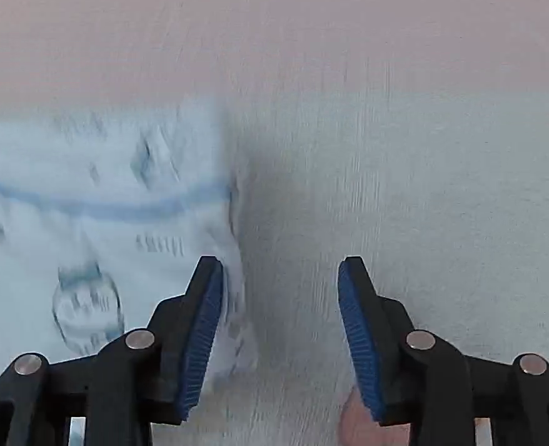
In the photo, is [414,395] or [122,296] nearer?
[414,395]

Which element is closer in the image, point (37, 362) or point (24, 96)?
point (37, 362)

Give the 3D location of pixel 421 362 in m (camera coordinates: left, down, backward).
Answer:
(-0.030, 0.030, -0.073)

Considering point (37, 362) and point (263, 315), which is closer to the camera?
point (37, 362)

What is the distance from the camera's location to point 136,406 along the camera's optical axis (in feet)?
0.208

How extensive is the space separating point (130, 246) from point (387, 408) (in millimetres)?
94

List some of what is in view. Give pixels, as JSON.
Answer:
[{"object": "light-blue cartoon-print garment", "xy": [42, 261]}, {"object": "pink-and-white cat-print blanket", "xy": [342, 24]}]

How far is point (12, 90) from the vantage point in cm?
18.1

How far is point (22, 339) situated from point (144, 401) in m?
0.094

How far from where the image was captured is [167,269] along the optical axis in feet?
0.393

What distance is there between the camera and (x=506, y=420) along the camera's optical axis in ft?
0.212

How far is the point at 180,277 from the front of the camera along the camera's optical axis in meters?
0.118

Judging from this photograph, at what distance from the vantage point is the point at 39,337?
12.4cm

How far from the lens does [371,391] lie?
0.250 ft

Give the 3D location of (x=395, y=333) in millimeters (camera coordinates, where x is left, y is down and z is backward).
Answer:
(-28, 26, -83)

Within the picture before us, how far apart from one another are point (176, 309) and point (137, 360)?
21mm

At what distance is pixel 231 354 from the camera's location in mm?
118
